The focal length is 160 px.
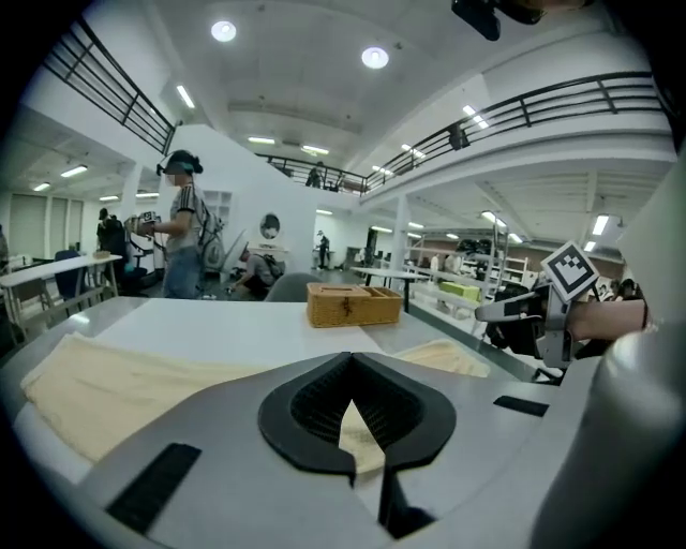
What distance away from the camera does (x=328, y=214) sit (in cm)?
582.3

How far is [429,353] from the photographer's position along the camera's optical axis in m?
0.331

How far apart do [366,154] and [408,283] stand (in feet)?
19.963

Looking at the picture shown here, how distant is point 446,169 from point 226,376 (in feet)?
11.274

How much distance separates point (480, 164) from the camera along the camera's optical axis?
1711 millimetres

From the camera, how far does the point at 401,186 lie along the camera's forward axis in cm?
342.8

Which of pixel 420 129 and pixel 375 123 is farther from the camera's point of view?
pixel 375 123

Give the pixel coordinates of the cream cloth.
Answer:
(129, 385)

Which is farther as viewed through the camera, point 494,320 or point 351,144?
point 351,144

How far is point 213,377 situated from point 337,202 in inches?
228.86

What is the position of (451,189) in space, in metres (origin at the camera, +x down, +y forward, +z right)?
(-1.614, 2.605, 1.981)

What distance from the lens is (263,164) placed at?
300.1 cm

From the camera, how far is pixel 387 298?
19.46 inches

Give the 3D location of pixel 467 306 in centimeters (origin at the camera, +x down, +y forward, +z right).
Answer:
(57.0, 239.7, 205.0)

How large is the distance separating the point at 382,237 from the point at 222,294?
5746 mm

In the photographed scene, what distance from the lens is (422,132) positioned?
4.021 m

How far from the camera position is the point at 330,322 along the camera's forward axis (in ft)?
1.446

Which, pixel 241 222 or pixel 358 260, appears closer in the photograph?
pixel 241 222
